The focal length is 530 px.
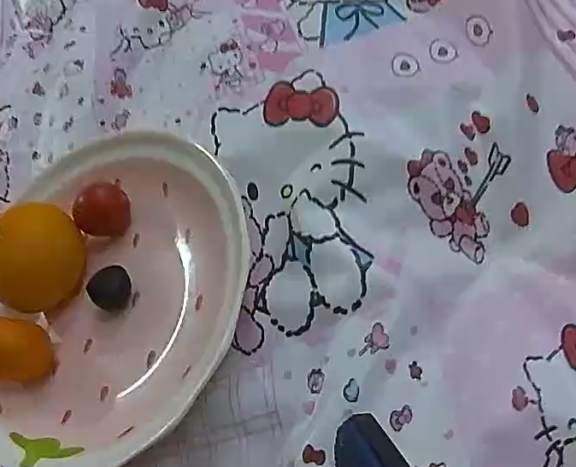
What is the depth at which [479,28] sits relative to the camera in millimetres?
247

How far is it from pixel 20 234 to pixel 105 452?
124 millimetres

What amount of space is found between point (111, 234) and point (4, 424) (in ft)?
0.402

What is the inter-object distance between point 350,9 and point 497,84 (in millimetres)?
103

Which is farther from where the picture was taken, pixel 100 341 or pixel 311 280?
pixel 100 341

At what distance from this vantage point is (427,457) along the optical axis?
6.90 inches

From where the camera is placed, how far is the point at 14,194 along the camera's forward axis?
32.8 centimetres

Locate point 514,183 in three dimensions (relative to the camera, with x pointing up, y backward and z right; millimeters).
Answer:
(24, -223, 103)

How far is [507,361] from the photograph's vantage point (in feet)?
0.611

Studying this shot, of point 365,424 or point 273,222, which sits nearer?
point 365,424

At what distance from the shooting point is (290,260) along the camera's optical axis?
0.240 meters

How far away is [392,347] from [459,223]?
0.065 m

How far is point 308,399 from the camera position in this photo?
203mm

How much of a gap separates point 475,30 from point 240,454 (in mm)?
233

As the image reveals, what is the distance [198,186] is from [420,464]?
0.554 feet

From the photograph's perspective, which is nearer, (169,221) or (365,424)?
(365,424)

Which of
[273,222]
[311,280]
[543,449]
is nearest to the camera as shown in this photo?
[543,449]

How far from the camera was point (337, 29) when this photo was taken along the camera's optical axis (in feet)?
0.942

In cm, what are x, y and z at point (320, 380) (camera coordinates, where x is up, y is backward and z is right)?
(-5.8, -20.5, 1.4)

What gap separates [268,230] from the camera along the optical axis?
25.4cm

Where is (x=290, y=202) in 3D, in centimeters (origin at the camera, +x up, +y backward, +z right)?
(1.5, -25.3, 0.2)

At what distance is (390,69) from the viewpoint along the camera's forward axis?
261 millimetres

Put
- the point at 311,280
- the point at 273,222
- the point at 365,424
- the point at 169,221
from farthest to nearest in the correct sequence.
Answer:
the point at 169,221
the point at 273,222
the point at 311,280
the point at 365,424
